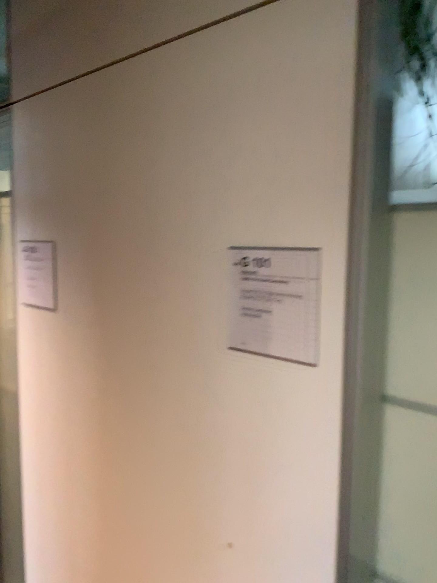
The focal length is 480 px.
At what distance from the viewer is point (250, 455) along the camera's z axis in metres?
1.00

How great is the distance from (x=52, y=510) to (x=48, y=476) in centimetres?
11

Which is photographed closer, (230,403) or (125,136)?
(230,403)

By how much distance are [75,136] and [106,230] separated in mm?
314

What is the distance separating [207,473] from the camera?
3.58ft

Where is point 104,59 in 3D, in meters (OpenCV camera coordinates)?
(-0.30, -0.59, 1.27)

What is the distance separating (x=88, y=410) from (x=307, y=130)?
40.5 inches

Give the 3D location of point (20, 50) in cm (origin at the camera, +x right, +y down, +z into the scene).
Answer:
(-65, -78, 160)

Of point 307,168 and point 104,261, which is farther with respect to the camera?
point 104,261

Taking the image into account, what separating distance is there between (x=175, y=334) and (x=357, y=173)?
1.82ft

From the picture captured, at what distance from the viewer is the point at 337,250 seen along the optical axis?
2.74ft

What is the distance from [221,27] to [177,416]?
33.7 inches

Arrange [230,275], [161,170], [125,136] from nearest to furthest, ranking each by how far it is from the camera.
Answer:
[230,275] < [161,170] < [125,136]

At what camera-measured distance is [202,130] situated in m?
1.02

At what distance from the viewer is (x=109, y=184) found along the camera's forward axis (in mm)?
1286

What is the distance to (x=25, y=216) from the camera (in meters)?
1.66

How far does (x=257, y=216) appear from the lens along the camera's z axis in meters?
0.94

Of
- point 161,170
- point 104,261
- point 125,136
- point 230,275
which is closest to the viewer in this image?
point 230,275

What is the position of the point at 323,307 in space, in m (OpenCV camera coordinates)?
(0.19, 0.04, 0.86)

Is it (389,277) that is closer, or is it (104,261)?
(389,277)

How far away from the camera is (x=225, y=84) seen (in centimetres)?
98

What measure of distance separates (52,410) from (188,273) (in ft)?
2.76

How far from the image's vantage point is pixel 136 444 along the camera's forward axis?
1.27 m
